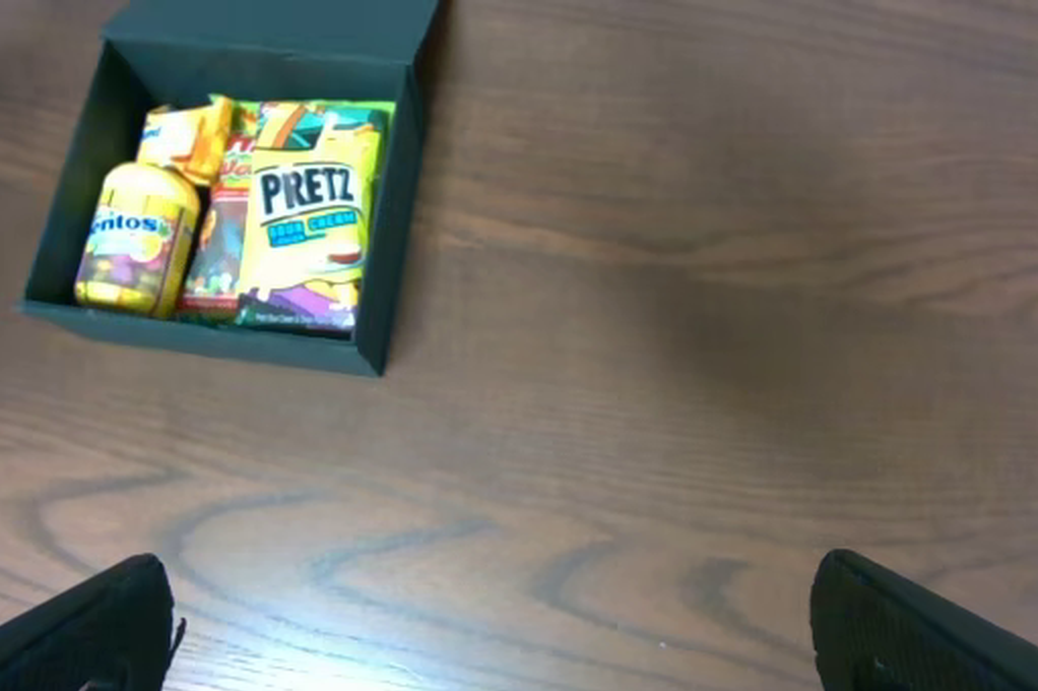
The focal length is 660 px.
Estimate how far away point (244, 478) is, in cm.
42.0
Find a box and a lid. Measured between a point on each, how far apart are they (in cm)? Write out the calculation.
Box: pixel (246, 49), depth ≈ 40.2 cm
Lid: pixel (372, 39), depth ≈ 40.7 cm
Offset across the image ≈ 7.7 cm
Depth offset = 40.7 − 40.2 = 0.5 cm
Total distance = √(offset across the image² + depth offset²) = √(7.7² + 0.5²) = 7.7 cm
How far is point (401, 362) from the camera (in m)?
0.436
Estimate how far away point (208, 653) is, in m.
0.396
